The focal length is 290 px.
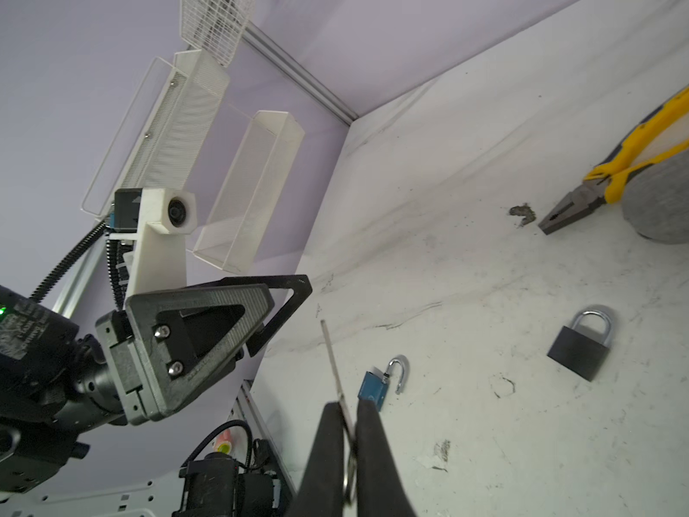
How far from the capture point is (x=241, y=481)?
437 millimetres

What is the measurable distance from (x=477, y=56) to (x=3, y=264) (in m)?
0.86

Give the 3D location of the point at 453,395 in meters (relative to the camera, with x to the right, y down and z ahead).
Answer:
(0.115, 0.134, 0.308)

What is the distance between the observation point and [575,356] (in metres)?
0.23

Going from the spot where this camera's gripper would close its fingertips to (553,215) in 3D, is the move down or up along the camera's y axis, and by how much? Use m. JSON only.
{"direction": "up", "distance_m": 0.086}

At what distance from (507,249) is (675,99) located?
16.7cm

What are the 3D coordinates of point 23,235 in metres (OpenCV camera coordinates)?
(-0.561, -0.038, 0.512)

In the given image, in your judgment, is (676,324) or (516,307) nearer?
(676,324)

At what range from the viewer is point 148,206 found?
0.20 metres

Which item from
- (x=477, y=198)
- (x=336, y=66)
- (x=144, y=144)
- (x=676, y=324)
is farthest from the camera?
(x=336, y=66)

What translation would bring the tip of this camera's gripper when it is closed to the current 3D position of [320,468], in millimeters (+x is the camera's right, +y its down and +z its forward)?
(-5, -3, -28)

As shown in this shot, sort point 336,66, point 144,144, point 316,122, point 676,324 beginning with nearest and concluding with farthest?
point 676,324, point 144,144, point 336,66, point 316,122

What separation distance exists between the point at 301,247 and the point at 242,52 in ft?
1.50

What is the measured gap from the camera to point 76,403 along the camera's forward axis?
0.676ft

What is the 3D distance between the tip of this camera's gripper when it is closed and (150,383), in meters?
0.13

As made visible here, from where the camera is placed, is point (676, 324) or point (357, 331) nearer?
point (676, 324)

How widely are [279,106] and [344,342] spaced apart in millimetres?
570

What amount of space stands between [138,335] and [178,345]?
21 millimetres

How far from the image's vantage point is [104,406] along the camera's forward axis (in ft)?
0.68

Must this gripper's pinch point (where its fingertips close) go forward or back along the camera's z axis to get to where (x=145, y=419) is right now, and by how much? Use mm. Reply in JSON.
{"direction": "forward", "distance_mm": 74}

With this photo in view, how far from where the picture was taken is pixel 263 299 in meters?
0.17

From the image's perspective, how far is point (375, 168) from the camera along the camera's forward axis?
60.1 cm

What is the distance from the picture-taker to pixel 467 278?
1.120ft

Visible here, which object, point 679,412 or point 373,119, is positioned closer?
point 679,412

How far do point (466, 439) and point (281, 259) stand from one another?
585 mm

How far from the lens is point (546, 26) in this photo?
14.68 inches

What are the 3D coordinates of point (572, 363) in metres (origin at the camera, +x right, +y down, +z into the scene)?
(0.181, 0.077, 0.230)
